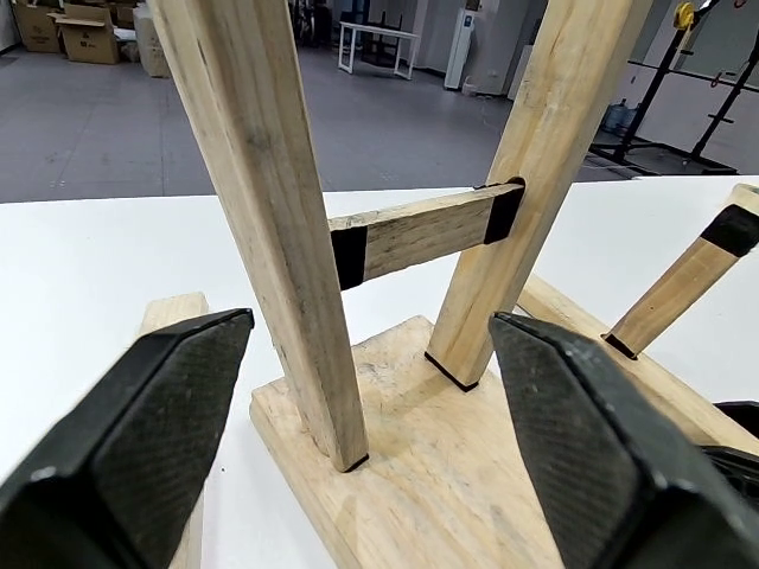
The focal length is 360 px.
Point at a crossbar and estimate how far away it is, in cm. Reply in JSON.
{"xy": [421, 231], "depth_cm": 13.7}
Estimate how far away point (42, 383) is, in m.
0.203
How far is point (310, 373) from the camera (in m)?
0.127
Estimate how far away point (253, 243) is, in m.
0.100
